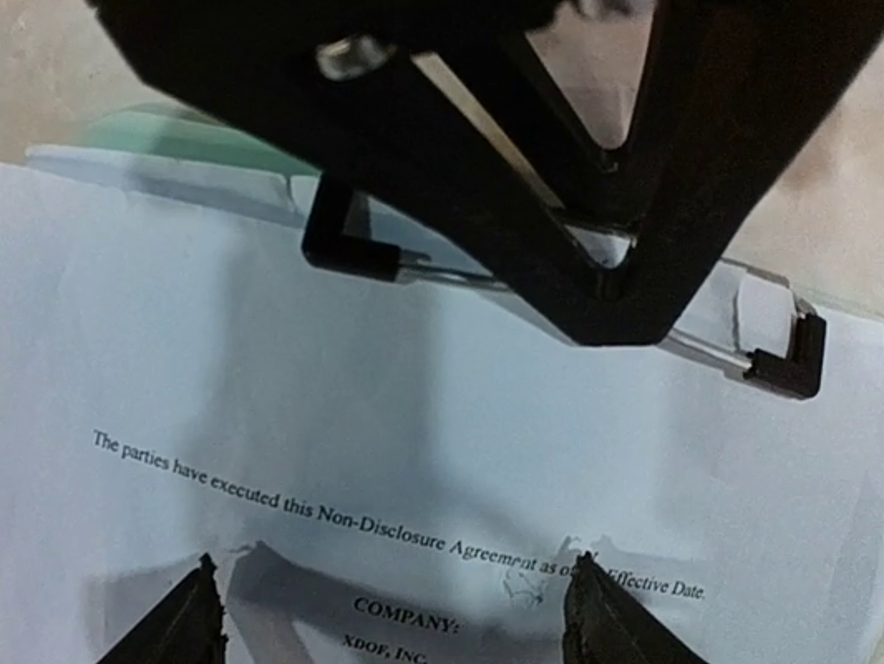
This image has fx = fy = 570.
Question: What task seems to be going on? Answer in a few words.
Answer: Handling paper documents

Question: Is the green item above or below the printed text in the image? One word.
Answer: Above

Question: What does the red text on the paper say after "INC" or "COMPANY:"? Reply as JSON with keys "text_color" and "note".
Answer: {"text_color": "black", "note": "The printed text is black, not red; XDOF, INC. appears below COMPANY:."}

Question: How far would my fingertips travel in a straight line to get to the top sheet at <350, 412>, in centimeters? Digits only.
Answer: 3.6

